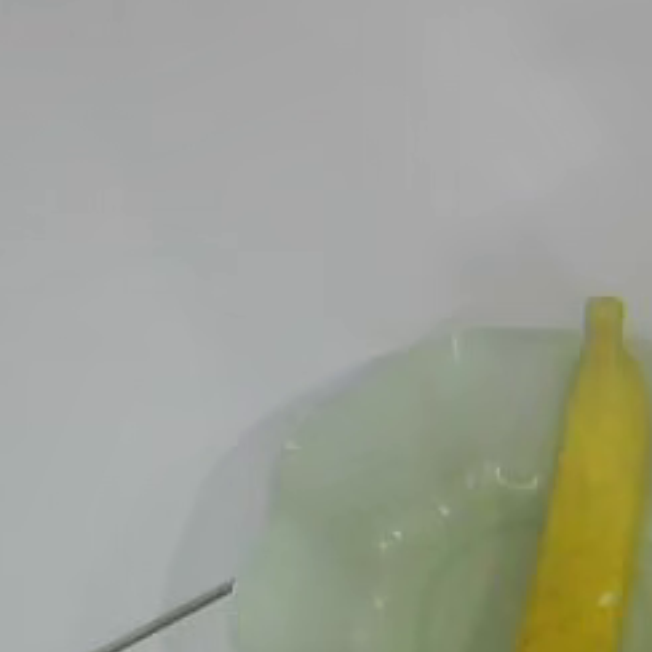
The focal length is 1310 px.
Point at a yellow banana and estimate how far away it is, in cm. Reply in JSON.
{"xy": [586, 562], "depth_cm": 49.6}
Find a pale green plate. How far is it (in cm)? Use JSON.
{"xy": [383, 581], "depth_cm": 52.5}
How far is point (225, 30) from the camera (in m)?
0.668
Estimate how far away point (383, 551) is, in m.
0.527
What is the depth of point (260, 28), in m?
0.668
